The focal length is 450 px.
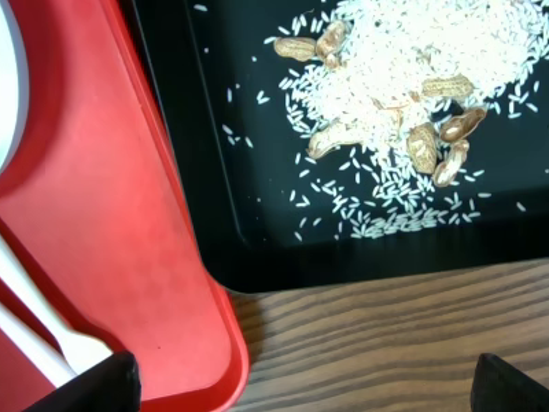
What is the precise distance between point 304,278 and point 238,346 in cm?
6.8

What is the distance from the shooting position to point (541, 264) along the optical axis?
9.41 inches

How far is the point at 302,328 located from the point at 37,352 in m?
0.181

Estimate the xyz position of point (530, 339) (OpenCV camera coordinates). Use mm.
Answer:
(152, 79, 252)

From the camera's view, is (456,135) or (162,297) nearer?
(456,135)

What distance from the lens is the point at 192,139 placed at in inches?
9.24

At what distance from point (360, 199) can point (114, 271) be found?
163 mm

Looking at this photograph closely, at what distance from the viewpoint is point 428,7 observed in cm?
21.2

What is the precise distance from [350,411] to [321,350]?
0.048 meters

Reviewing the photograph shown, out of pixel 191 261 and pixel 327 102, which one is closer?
pixel 327 102

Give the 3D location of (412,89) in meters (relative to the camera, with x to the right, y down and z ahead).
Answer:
(0.070, -0.059, 0.221)

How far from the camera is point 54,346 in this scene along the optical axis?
12.40 inches

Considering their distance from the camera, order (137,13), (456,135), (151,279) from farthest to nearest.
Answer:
(151,279)
(456,135)
(137,13)

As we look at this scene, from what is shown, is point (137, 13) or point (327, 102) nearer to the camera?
point (137, 13)

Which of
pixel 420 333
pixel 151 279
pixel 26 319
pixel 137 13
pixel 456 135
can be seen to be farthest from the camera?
pixel 26 319

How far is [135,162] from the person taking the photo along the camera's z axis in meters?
0.269

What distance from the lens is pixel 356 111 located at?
0.232m

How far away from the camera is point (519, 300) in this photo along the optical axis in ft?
0.810

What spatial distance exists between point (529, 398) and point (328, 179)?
0.607ft

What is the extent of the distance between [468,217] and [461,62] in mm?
82

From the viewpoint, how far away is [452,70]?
215mm

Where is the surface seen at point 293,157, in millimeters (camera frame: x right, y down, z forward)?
(11, -27, 248)

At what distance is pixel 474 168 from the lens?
230 millimetres
